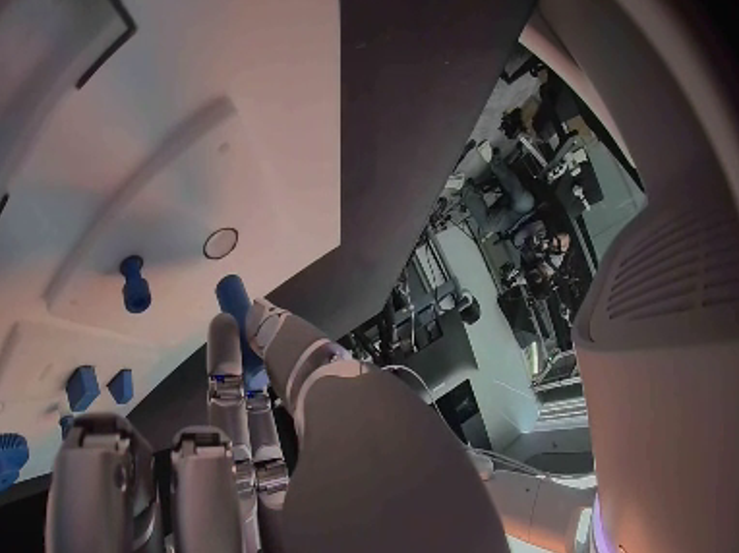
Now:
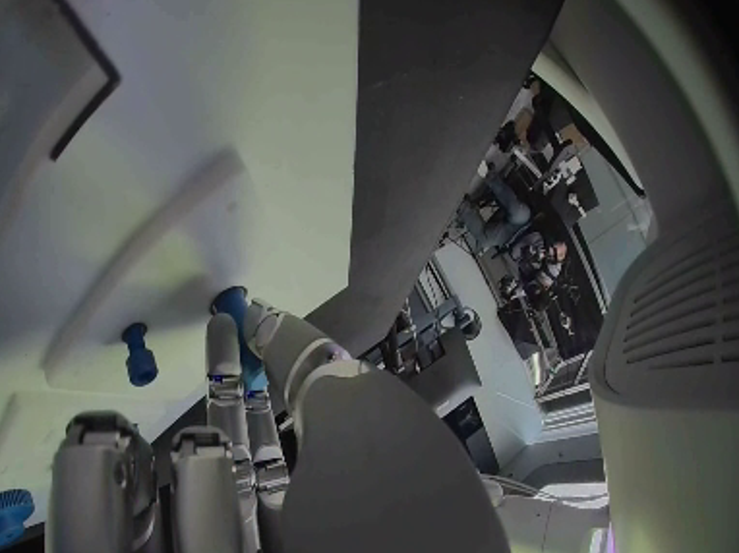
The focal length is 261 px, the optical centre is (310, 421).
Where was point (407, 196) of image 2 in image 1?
[396, 157]
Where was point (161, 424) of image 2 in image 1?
[156, 374]
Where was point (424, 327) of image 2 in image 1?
[422, 308]
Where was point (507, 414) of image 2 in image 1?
[504, 402]
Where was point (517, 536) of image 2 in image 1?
[505, 510]
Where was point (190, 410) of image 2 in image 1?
[185, 364]
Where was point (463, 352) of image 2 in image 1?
[461, 335]
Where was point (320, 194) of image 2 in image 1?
[308, 145]
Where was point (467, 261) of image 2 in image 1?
[468, 246]
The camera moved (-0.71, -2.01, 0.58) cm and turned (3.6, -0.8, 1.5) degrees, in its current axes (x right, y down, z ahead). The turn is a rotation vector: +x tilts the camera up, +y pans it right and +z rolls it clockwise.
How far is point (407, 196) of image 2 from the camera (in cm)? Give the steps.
In image 1: (396, 157)
Lens distortion: too large to triangulate
Depth ≈ 15.0 cm
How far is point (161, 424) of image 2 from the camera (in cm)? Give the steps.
In image 1: (156, 374)
Lens distortion: too large to triangulate
Depth ≈ 21.4 cm
